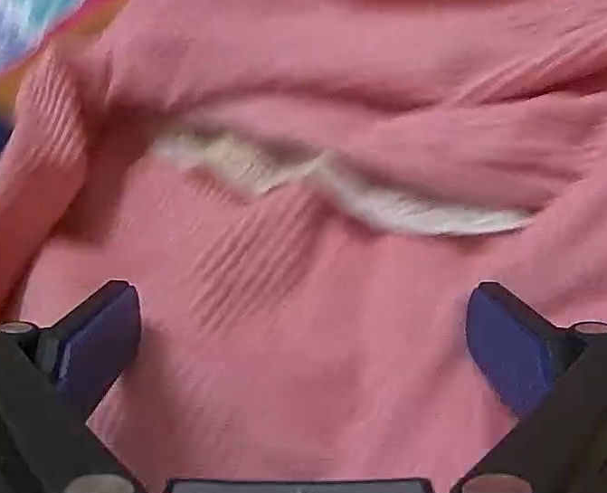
<question>What's the depth of pixel (42, 216) in this frame?</question>
<answer>21.1 cm</answer>
<question>Given 40 cm, is pixel (494, 51) nearer the camera than that?</question>
<answer>yes</answer>
<question>How big is the depth gap between pixel (438, 58) and pixel (283, 400)?</question>
<answer>3.4 cm</answer>
<question>Estimate, in the real 3D scene, the distance from pixel (127, 18) to pixel (438, 58).</question>
<answer>12.2 cm</answer>
<question>Pixel (506, 75) nearer to the lens than pixel (35, 417)?</question>
<answer>no</answer>
